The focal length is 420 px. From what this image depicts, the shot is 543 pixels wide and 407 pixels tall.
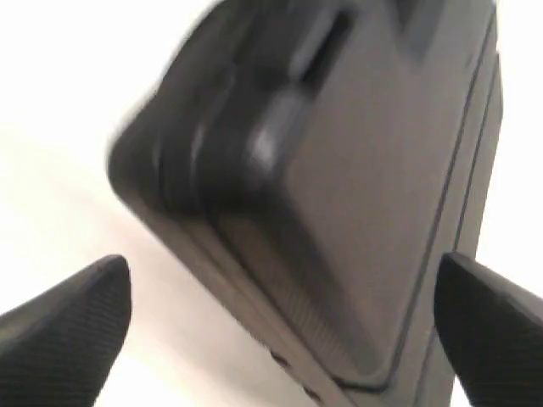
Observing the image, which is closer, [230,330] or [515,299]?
[515,299]

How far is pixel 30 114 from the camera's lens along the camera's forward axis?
1.184 feet

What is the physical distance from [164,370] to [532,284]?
26.2cm

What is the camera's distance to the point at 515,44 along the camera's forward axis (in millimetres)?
461

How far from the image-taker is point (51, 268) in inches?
11.40

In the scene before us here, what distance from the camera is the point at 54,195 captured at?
321 millimetres

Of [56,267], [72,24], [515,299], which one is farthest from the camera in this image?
[72,24]

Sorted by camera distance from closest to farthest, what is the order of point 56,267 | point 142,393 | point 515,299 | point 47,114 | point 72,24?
point 515,299 < point 142,393 < point 56,267 < point 47,114 < point 72,24

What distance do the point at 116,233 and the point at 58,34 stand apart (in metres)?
0.235

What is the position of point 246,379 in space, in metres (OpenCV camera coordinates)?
(-0.015, 0.119, 0.258)

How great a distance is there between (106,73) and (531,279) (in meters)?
0.393

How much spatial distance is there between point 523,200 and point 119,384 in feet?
1.081

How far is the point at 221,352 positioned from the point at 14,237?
16.9 cm

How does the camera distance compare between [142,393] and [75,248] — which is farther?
[75,248]

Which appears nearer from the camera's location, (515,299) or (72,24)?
(515,299)

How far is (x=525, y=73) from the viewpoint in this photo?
435 mm

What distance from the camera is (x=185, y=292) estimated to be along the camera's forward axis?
0.285 meters

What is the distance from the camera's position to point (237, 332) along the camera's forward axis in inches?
10.67

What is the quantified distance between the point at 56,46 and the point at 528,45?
0.492 m

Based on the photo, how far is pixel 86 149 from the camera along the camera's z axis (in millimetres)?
346

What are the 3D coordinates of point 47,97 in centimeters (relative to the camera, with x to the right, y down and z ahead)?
(-19.7, -7.8, 37.3)

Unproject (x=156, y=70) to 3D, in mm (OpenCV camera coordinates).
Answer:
(-108, -109, 399)

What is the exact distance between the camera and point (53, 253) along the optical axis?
0.296 m
